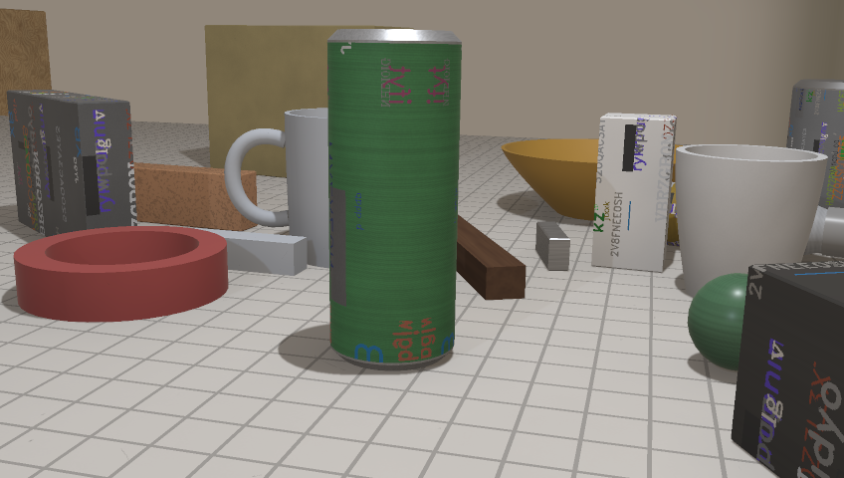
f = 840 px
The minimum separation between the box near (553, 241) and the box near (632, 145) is 0.6 in.
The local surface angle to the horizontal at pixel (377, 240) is 90°.
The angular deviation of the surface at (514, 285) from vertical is 0°.
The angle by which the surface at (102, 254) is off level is 90°.
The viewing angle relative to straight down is 77°.
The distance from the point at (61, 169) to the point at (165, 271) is 6.5 in.
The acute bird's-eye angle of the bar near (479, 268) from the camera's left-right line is 78°.
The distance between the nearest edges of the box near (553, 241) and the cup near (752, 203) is 2.5 in.
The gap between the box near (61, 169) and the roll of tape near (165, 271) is 0.8 in.
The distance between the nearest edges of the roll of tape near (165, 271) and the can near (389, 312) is 3.4 in.
